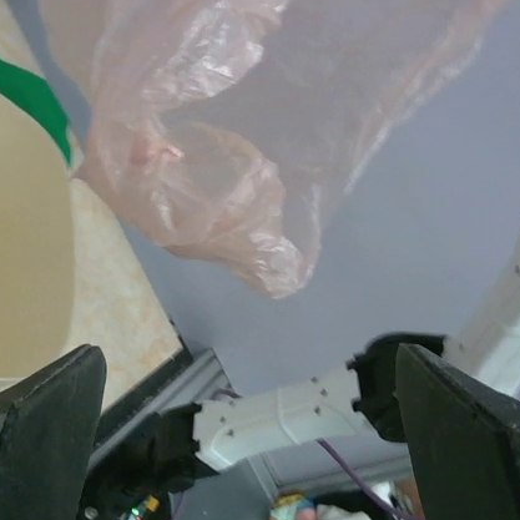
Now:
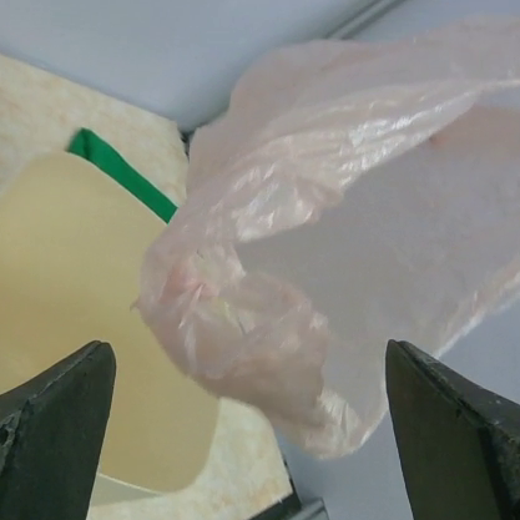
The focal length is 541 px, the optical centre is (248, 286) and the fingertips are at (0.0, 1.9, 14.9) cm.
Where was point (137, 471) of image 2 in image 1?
out of view
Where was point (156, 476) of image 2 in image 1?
[13, 364]
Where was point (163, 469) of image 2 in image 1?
[21, 354]
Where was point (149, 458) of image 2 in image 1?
[6, 346]
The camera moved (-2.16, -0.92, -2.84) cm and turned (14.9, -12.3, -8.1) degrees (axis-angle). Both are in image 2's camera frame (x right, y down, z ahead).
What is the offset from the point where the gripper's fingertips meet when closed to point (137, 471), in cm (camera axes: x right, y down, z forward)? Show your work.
Match in image 1: out of view, so can't triangulate
Depth ≈ 36.2 cm
Right of the camera = (x − centre x) × depth / focal length = (137 − 248) × 36.2 / 541 = -7.4 cm
Down from the camera = (y − centre y) × depth / focal length = (471 − 286) × 36.2 / 541 = 12.4 cm
From the fingertips = (right, down, depth) − fingertips = (-7.4, 12.4, 36.2) − (0.0, 1.9, 14.9) = (-7.4, 10.5, 21.3) cm
Between the fingers? no
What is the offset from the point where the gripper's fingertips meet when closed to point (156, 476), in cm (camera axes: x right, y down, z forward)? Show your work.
Match in image 1: (13, 364)
Lens distortion: small
Without the rotation = (13, 364) rotated by (-14.9, 12.3, 8.1) degrees = (113, 479)
Shift in x = 113 − 156 = -43 px
Pixels from centre = 113 − 248 = -135 px
Depth = (focal length × move right − pixels from centre × move ahead) / shift = (541 × (-2.16) − (-135) × (-2.84)) / (-43) = (-1168.56 − 383.4) / (-43) = -1551.96 / (-43) = 36.1 cm
Right of the camera = (x − centre x) × depth / focal length = (156 − 248) × 36.1 / 541 = -6.1 cm
Down from the camera = (y − centre y) × depth / focal length = (476 − 286) × 36.1 / 541 = 12.7 cm
From the fingertips = (right, down, depth) − fingertips = (-6.1, 12.7, 36.1) − (0.0, 1.9, 14.9) = (-6.1, 10.8, 21.2) cm
Between the fingers? no
